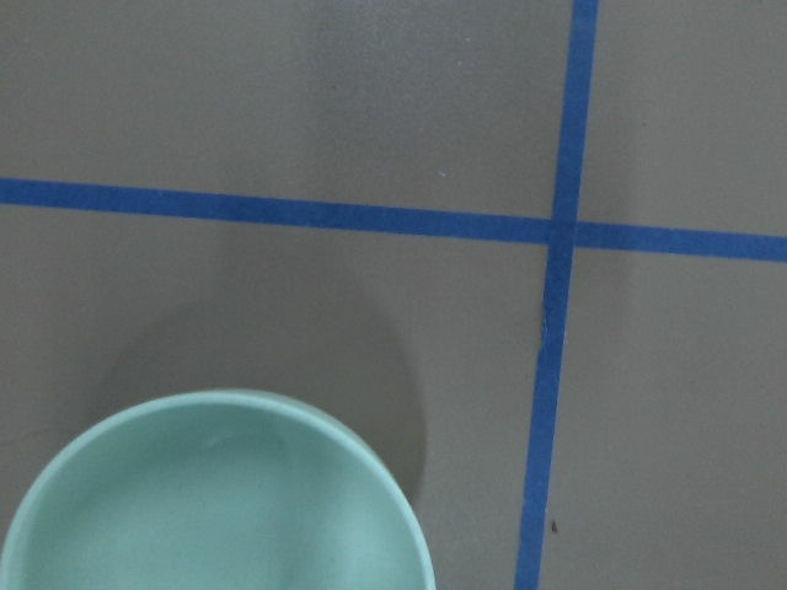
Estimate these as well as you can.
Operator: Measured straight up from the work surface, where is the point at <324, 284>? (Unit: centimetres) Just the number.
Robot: 0.0
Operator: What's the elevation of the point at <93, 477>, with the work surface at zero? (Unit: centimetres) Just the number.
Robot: 3.9
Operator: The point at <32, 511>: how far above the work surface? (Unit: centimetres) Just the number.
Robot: 5.7
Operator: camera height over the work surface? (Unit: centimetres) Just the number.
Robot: 22.5
